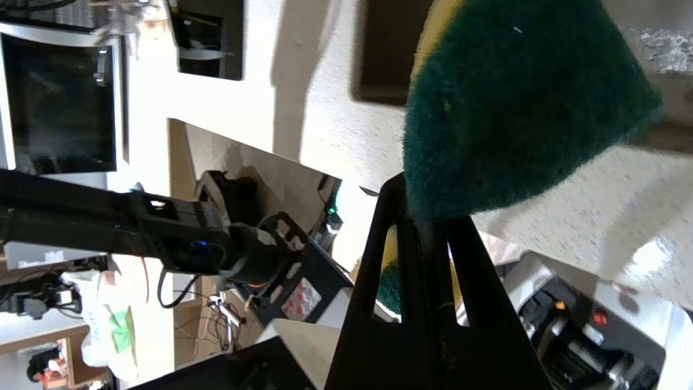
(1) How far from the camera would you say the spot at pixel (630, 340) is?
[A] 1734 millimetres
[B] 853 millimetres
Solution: B
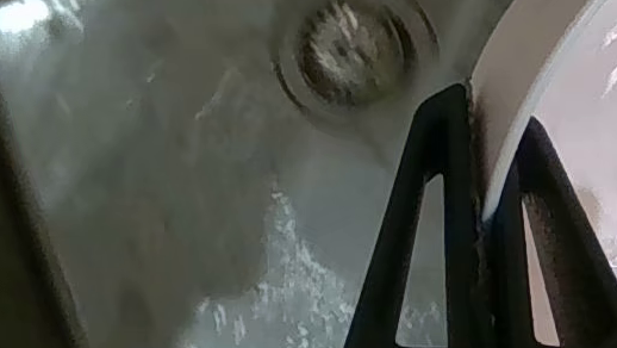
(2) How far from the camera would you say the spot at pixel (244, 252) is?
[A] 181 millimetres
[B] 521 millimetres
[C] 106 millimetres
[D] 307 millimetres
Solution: B
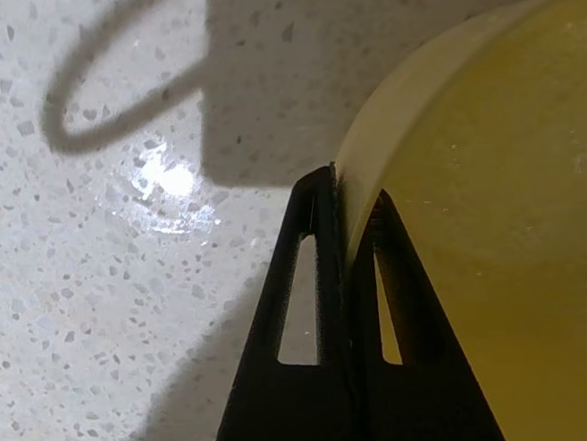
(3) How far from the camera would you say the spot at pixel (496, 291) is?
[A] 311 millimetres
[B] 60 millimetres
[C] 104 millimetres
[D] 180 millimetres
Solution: D
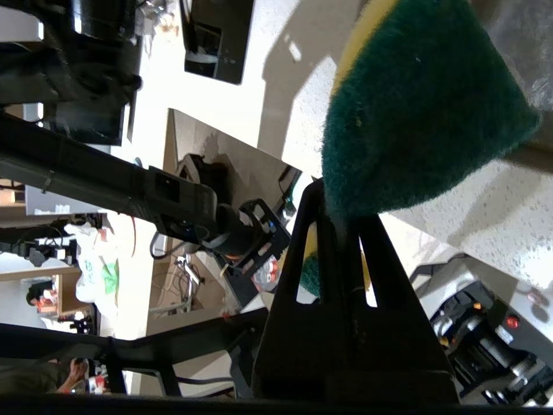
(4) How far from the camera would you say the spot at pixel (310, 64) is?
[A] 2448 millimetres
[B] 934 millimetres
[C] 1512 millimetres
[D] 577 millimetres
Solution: D
